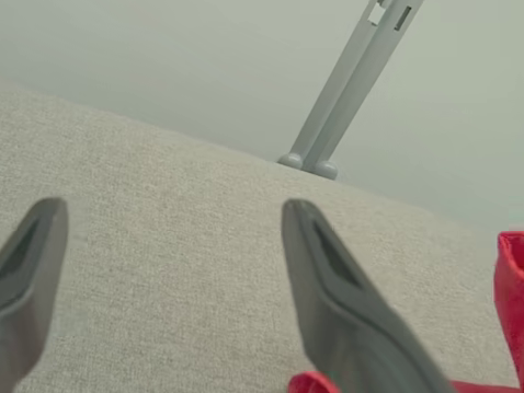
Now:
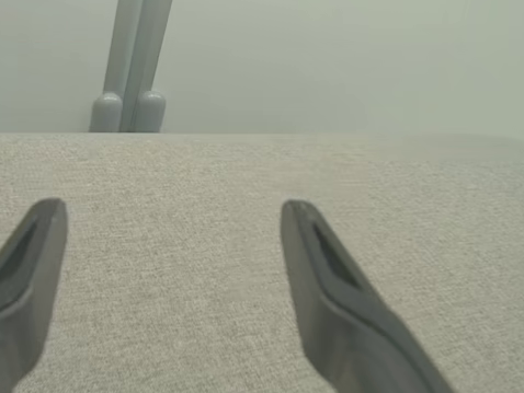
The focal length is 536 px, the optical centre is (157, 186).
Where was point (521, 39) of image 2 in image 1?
out of view
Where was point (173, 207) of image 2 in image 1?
[355, 225]
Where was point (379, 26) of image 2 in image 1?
out of view
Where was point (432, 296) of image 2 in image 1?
out of view
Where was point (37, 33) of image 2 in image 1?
[255, 94]
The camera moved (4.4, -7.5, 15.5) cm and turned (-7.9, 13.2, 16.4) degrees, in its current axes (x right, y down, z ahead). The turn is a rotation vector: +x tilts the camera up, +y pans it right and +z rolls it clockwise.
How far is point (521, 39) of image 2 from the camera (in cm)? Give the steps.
In image 1: out of view, so can't triangulate
Estimated depth ≈ 91.6 cm
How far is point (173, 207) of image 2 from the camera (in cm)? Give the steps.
In image 1: (355, 225)
Lens distortion: small
Corrected for the turn = (355, 225) rotated by (7.9, -13.2, -16.4) degrees = (218, 114)
Disparity in y = 114 - 207 = -93 px
Pixels from centre = 114 - 186 = -72 px
Depth = (focal length · move down - pixels from centre · move ahead) / disparity = (536 · (-7.5) - (-72) · 15.5) / (-93) = (-4020 - (-1116)) / (-93) = -2904 / (-93) = 31.2 cm
